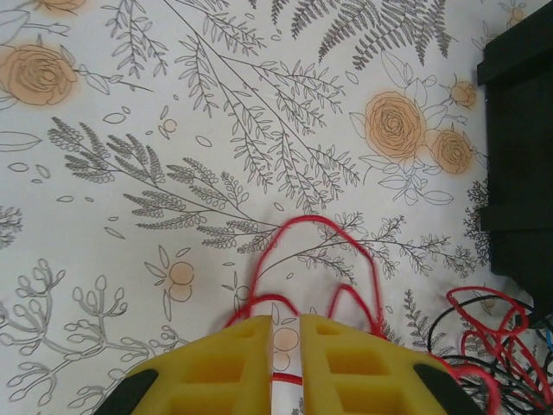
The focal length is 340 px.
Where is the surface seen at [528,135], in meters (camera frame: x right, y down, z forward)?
(0.135, -0.039, 0.181)

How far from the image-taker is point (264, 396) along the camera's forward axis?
0.204 ft

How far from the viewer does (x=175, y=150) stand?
6.08 inches

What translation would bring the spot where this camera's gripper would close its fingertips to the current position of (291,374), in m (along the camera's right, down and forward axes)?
(0.004, 0.044, 0.064)

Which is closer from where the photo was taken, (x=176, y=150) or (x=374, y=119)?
(x=176, y=150)

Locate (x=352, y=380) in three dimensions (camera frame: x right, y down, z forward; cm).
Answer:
(1.3, 3.1, 6.0)

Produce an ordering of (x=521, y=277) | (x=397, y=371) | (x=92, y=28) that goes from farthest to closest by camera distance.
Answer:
(x=521, y=277) → (x=92, y=28) → (x=397, y=371)

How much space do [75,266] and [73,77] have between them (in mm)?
82

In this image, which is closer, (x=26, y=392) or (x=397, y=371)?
(x=397, y=371)

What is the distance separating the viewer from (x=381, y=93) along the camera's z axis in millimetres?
190

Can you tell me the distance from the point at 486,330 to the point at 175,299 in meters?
0.162

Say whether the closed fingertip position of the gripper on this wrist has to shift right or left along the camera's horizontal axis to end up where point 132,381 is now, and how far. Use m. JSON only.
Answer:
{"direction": "left", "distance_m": 0.029}

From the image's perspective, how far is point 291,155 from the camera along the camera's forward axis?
0.170m

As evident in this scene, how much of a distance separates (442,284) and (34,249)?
0.200m

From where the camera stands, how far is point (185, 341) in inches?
5.77

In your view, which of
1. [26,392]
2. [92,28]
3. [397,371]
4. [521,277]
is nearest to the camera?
[397,371]

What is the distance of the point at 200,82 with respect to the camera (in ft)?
0.529

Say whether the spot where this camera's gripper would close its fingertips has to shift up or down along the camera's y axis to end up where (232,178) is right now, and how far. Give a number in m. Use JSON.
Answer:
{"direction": "up", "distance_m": 0.048}

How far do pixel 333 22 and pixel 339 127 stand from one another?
0.061m

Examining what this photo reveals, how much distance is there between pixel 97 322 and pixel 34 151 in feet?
0.247

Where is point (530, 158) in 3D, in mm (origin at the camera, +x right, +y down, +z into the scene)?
(134, -26, 178)

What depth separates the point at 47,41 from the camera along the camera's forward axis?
0.472 ft

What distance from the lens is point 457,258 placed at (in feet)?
0.632

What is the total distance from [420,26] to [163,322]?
0.717ft

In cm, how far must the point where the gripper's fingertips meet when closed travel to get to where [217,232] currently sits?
7.3

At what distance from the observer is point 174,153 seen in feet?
0.506

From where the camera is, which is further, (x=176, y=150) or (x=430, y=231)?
(x=430, y=231)
